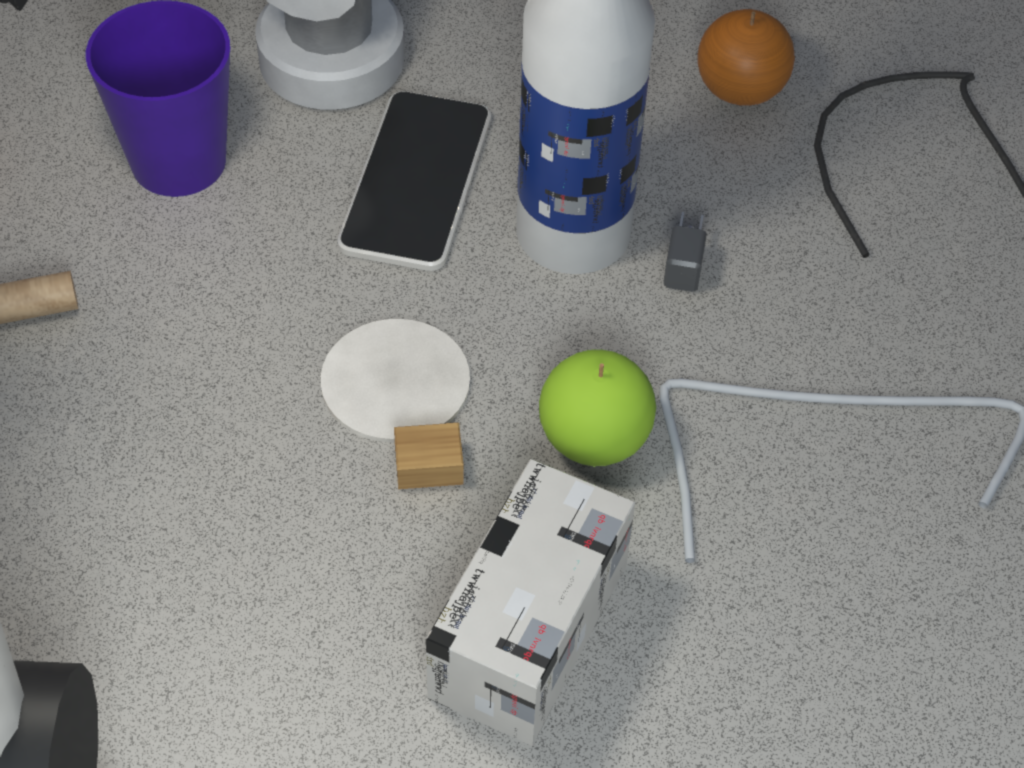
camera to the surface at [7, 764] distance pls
76.7 cm

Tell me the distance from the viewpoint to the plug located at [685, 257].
114.9 cm

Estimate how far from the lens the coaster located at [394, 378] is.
111.9 cm

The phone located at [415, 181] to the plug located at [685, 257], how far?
19.2 cm

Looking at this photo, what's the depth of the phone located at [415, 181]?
121.0 cm

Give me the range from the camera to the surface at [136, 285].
116.3 cm

